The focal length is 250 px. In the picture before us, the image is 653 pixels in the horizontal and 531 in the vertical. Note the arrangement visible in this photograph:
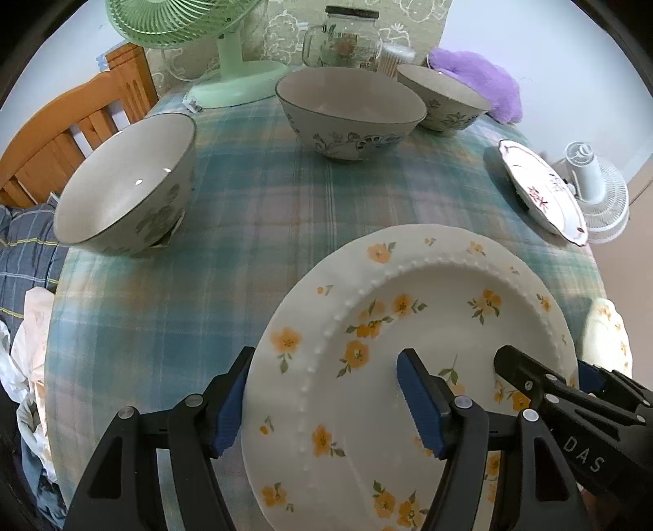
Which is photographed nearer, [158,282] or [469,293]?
[469,293]

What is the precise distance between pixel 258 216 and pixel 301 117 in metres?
0.08

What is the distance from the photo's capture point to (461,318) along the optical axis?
0.439ft

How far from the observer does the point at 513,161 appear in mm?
245

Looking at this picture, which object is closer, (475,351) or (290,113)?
(475,351)

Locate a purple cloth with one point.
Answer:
(477, 77)

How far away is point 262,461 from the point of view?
0.08 meters

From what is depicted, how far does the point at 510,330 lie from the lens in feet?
0.41

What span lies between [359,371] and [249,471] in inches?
2.74

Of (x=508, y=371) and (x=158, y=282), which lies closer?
(x=508, y=371)

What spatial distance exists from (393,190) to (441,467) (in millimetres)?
212

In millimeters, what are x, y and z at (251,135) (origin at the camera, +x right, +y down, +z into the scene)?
(-82, -156, 221)

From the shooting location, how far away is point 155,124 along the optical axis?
0.13 m

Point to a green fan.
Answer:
[183, 24]

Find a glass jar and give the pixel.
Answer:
(343, 41)

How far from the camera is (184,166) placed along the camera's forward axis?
0.384 ft

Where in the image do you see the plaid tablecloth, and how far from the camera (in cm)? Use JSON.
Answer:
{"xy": [265, 204], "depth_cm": 18.5}

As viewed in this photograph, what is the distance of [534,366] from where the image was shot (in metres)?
0.09

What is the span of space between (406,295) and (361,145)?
4.52 inches

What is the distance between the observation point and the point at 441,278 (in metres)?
0.12

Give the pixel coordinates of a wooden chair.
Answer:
(61, 122)

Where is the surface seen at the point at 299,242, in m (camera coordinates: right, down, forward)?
(-0.021, -0.030, 0.174)
